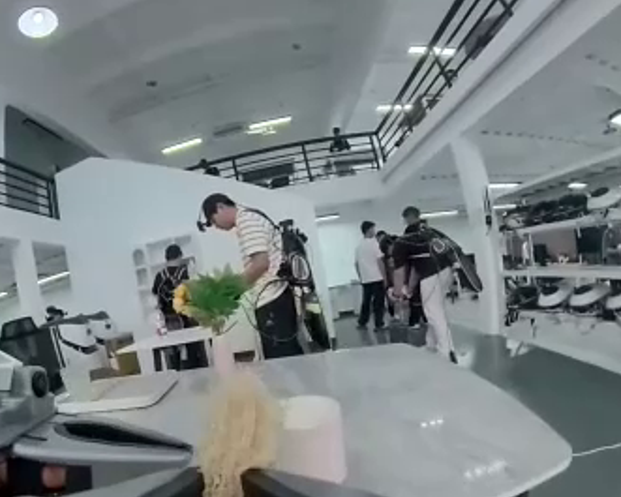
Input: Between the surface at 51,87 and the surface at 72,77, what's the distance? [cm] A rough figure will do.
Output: 41 cm.
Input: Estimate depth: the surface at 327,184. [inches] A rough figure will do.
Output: 205 in.
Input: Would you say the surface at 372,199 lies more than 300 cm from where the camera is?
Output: Yes.
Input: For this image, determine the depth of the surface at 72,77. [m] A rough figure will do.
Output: 3.80 m.
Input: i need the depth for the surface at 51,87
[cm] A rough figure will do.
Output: 363 cm.
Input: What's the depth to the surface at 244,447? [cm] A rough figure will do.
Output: 9 cm.
